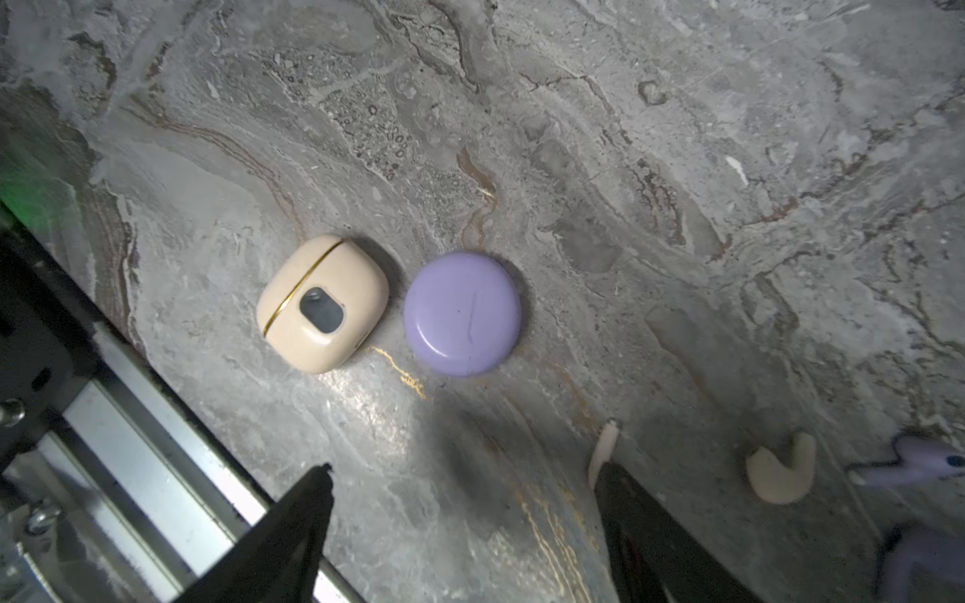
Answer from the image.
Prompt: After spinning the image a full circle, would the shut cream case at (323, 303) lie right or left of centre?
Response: left

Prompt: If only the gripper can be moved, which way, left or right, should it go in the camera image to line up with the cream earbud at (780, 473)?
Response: right

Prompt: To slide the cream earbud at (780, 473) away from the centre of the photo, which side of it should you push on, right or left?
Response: left

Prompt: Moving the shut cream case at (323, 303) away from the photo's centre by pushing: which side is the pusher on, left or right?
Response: right

